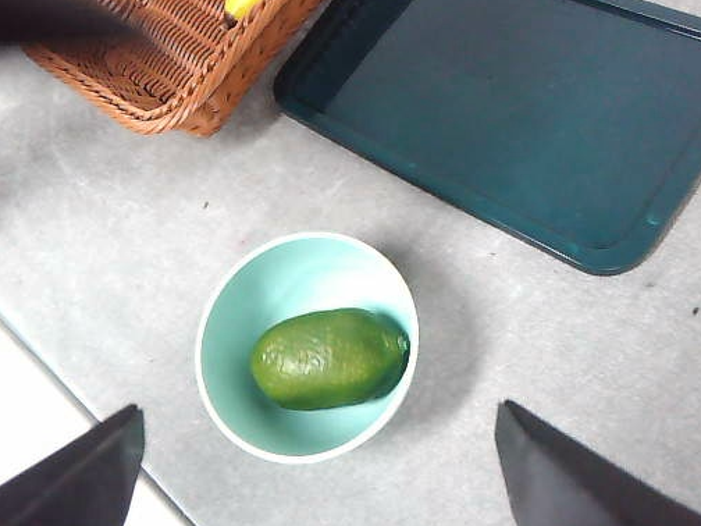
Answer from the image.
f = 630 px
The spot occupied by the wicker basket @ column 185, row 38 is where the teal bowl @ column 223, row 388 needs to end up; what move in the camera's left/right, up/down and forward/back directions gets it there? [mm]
53 left, 243 up, 156 forward
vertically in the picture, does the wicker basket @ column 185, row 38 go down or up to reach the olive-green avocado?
down
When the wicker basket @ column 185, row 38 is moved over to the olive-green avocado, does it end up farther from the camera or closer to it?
closer
